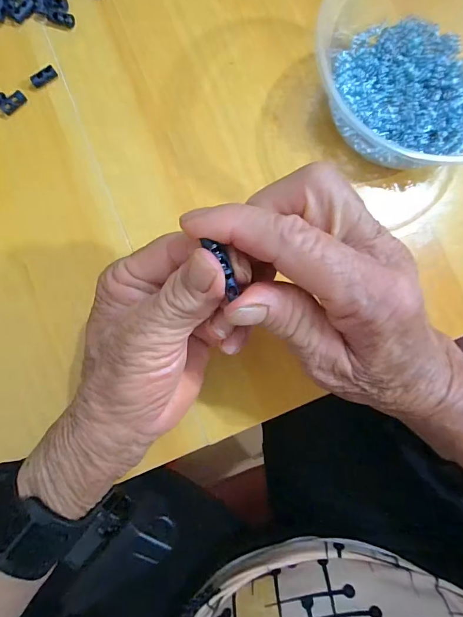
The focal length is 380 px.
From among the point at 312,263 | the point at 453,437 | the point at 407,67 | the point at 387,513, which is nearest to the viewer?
the point at 312,263

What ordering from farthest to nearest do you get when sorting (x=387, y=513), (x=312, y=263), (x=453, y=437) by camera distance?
(x=387, y=513) > (x=453, y=437) > (x=312, y=263)

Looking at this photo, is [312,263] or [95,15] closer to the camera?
[312,263]

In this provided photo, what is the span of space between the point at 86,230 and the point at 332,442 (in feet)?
0.981

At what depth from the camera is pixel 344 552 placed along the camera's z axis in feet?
0.912

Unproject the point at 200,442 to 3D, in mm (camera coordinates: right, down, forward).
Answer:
(-19, 85, 245)

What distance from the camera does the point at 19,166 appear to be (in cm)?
25.8

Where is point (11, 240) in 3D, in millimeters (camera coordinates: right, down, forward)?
(-147, -46, 253)

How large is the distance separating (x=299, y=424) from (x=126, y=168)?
0.292m

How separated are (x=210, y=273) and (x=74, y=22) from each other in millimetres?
255

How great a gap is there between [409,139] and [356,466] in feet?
0.945

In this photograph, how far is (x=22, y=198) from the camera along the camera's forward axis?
10.04 inches

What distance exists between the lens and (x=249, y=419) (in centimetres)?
25.1

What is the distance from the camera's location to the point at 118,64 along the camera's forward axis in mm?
264

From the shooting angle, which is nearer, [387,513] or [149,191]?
[149,191]

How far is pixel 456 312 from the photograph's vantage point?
0.834ft

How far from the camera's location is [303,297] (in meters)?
0.154

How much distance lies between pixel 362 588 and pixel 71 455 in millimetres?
216

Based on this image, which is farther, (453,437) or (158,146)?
(158,146)

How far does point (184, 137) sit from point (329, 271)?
17.6 centimetres

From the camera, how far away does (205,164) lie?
258mm

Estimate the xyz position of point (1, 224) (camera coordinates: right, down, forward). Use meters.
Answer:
(-0.155, -0.057, 0.255)

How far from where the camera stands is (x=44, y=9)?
0.265 m
